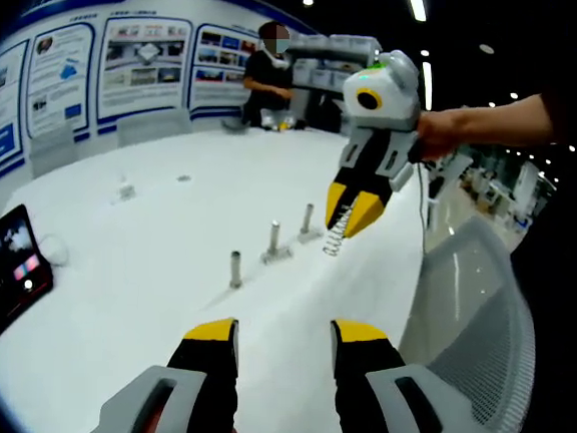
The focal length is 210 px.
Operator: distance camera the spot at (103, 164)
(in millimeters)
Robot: approximately 554 mm
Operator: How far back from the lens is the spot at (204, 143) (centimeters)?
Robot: approximately 86.6 cm
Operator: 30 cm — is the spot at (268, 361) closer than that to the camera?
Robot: yes
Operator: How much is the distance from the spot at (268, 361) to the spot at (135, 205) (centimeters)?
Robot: approximately 41.4 cm
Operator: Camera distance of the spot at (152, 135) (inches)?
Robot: approximately 34.8 in
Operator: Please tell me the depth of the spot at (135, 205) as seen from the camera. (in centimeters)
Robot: approximately 38.3 cm
